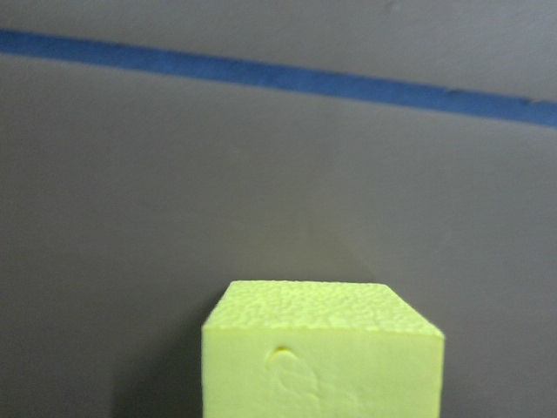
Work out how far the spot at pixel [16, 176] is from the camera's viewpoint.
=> 164 mm.
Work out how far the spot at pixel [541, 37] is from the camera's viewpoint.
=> 156 mm.
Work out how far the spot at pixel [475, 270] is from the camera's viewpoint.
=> 159 mm.
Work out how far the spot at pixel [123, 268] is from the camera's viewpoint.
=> 163 mm.
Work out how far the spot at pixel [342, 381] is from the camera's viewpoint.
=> 101 mm.
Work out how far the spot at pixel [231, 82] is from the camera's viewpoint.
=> 161 mm.
